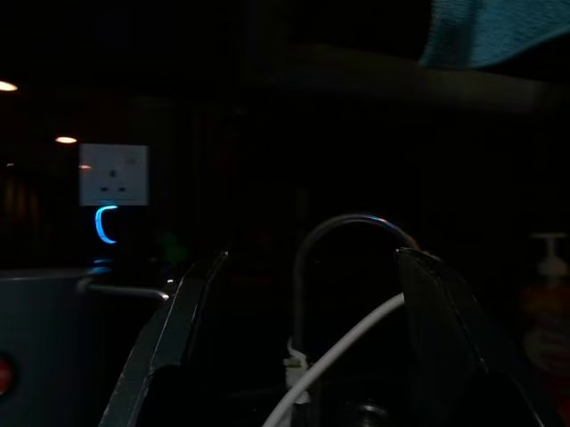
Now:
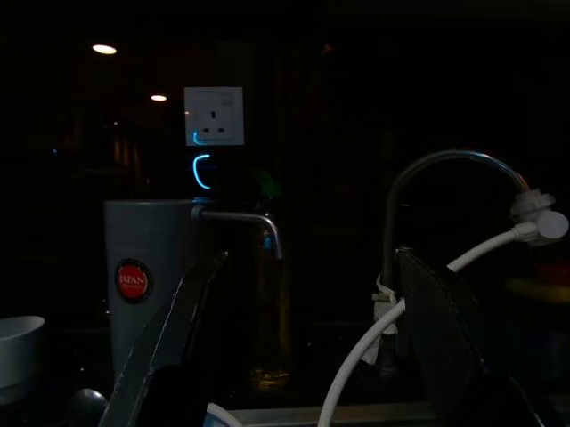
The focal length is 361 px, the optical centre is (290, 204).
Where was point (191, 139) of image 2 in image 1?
[87, 198]
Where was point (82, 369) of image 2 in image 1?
out of view
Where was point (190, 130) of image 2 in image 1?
[85, 188]
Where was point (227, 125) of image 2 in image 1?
[129, 185]
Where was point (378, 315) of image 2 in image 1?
[290, 382]
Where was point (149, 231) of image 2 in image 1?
[20, 312]
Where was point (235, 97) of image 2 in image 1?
[139, 156]
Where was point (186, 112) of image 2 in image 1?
[85, 167]
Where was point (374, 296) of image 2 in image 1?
[285, 361]
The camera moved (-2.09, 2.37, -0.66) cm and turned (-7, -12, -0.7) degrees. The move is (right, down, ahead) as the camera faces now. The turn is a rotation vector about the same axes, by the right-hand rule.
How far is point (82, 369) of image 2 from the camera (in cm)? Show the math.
Match in image 1: out of view, so can't triangulate
Depth by eye ≈ 47.2 cm
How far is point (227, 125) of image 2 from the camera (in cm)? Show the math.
Match in image 1: (129, 185)
Lens distortion: small
Corrected for the turn = (129, 185) rotated by (7, 12, 0.7) degrees = (212, 141)
Shift in y = 141 - 125 = 16 px
Pixels from centre = 141 - 204 = -63 px
Depth = (focal length × move down - pixels from centre × move ahead) / shift = (361 × 2.37 - (-63) × (-0.66)) / 16 = (855.57 - 41.58) / 16 = 813.99 / 16 = 50.9 cm
